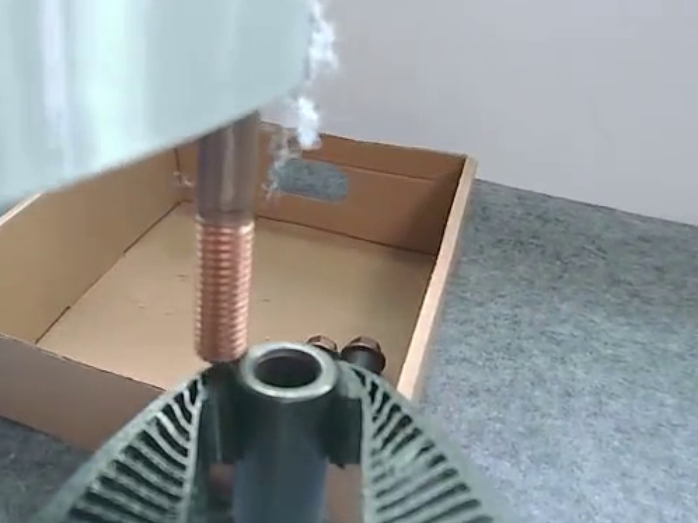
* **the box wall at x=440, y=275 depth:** 24.9 cm
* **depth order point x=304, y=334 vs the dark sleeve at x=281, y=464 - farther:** point x=304, y=334
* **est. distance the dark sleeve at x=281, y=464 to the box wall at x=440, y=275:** 14.8 cm
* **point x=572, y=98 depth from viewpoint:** 40.1 cm
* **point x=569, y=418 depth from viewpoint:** 28.7 cm
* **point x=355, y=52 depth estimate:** 43.0 cm
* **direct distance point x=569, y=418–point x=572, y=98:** 21.0 cm
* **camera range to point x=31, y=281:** 29.7 cm
